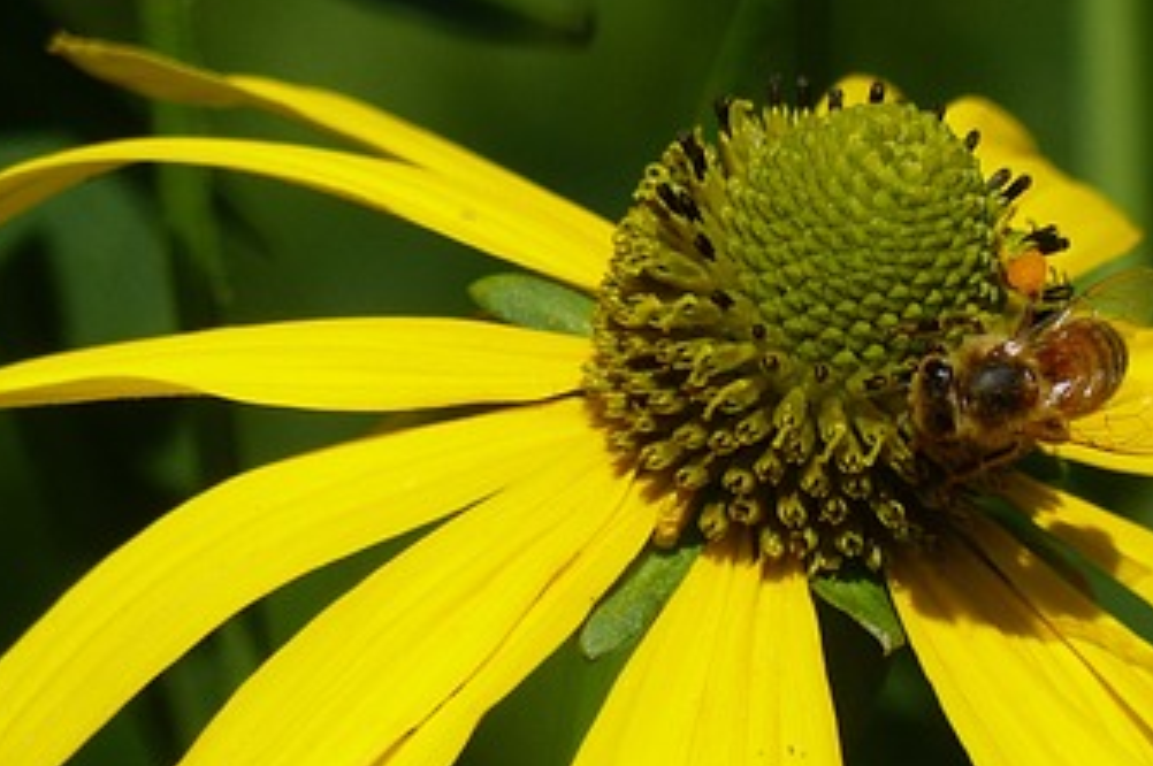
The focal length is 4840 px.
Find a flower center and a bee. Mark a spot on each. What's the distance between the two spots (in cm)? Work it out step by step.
Flower center: at (799, 322), depth ≈ 22.8 cm
Bee: at (1044, 381), depth ≈ 22.4 cm
Gap across the image ≈ 1.2 cm
Depth gap = 22.8 - 22.4 = 0.4 cm
Straight-line distance = √(gap across the image² + depth gap²) = √(1.2² + 0.4²) = 1.3 cm
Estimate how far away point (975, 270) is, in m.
0.231
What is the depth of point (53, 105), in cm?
23.8
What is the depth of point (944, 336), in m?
0.229
